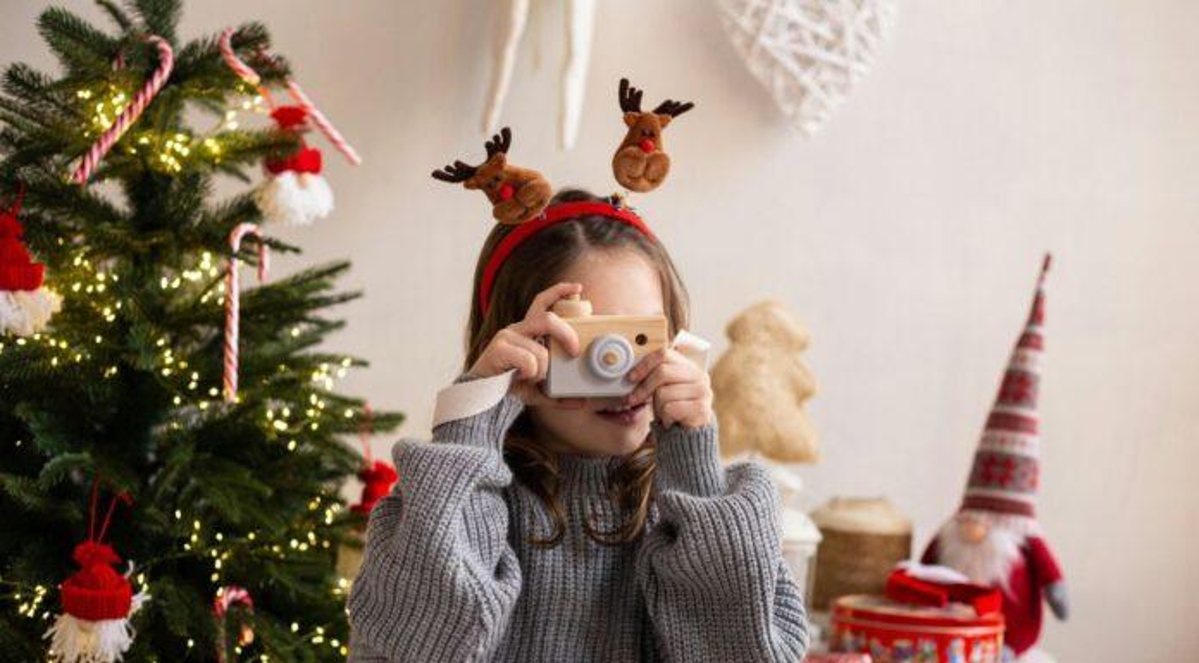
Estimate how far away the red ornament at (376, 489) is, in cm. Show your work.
Endpoints: (383, 460), (363, 515)
Real size ≈ 8.3 cm
Size in pixels = √((383 - 363)² + (515 - 460)²) = 59 px
Focal length ≈ 1430 px
Distance = focal length · real size / size in pixels = 1430 · 8.3 / 59 = 201.2 cm
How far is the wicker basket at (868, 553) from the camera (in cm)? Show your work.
Endpoints: (829, 500), (828, 608)
Real size ≈ 17.0 cm
Size in pixels = √((829 - 828)² + (608 - 500)²) = 108 px
Distance = focal length · real size / size in pixels = 1430 · 17.0 / 108 = 225.1 cm
